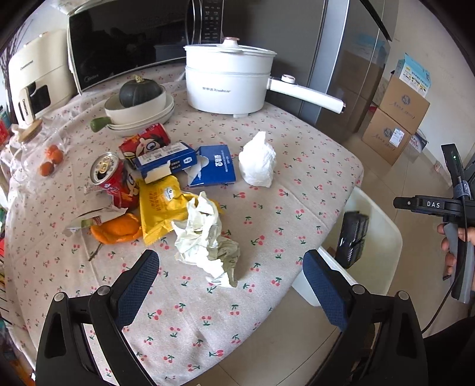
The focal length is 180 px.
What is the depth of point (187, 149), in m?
0.273
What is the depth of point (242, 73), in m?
0.325
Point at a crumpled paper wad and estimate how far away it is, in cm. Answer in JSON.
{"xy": [207, 240], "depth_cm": 16.6}
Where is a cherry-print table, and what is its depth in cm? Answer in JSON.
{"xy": [267, 213], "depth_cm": 24.5}
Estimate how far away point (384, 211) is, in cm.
69.3
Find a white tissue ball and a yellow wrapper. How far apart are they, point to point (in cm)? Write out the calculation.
White tissue ball: pixel (256, 161), depth: about 25.1 cm
Yellow wrapper: pixel (160, 207), depth: about 23.7 cm
Offset in the image plane: about 14.8 cm
Depth offset = 25.1 - 23.7 = 1.4 cm
Straight-line distance = sqrt(offset in the image plane^2 + depth offset^2) = sqrt(14.8^2 + 1.4^2) = 14.9 cm
